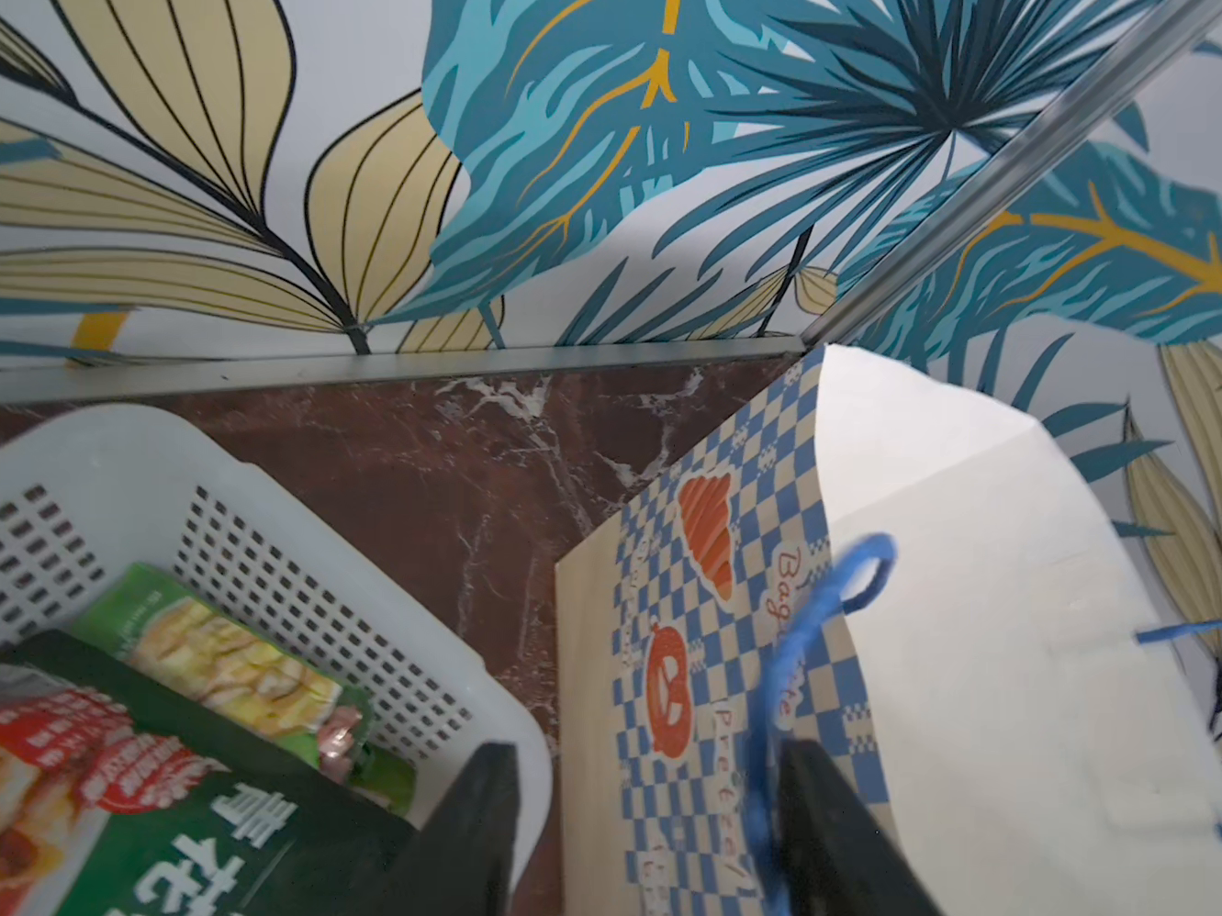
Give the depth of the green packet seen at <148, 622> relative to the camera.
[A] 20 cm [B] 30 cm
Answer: B
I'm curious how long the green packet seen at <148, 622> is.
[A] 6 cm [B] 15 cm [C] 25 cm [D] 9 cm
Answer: B
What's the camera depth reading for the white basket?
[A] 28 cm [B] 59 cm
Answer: A
